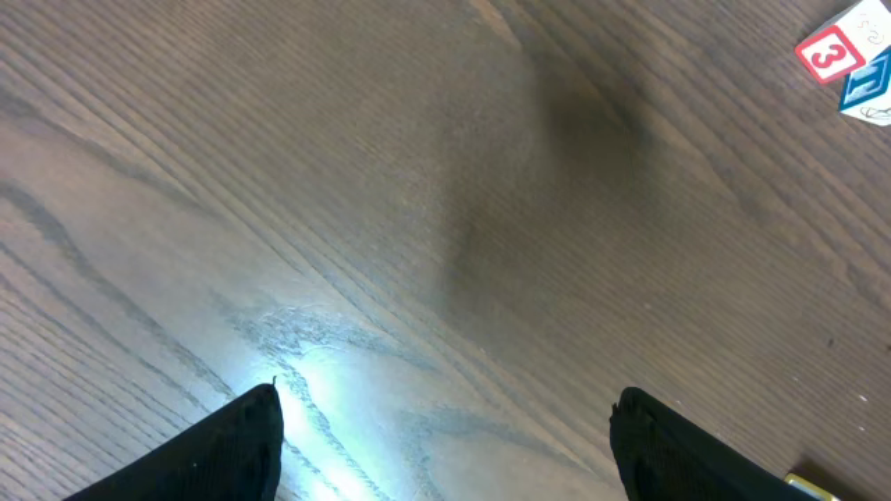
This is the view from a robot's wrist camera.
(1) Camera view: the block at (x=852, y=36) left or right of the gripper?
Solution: Right.
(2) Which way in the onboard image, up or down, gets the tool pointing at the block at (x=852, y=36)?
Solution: Up.
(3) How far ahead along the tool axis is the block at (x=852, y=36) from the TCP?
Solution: 20.8 cm.
